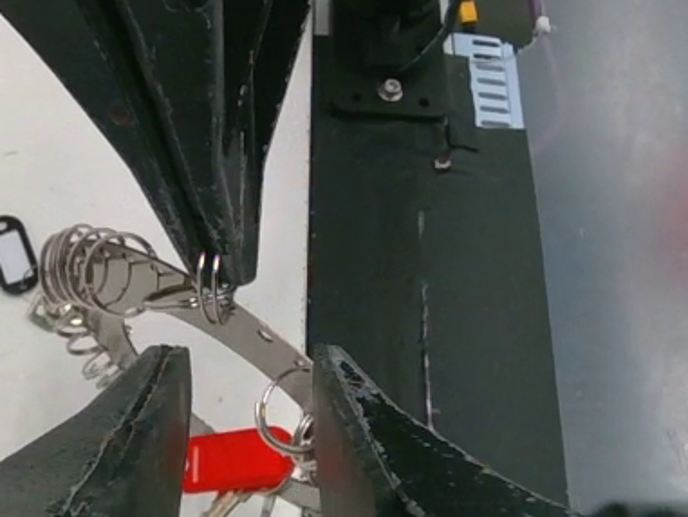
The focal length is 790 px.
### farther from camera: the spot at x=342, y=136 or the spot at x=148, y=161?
The spot at x=342, y=136

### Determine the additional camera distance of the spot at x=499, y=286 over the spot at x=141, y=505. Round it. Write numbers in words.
Thirty-three centimetres

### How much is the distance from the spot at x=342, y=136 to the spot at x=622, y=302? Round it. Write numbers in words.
Eighteen centimetres

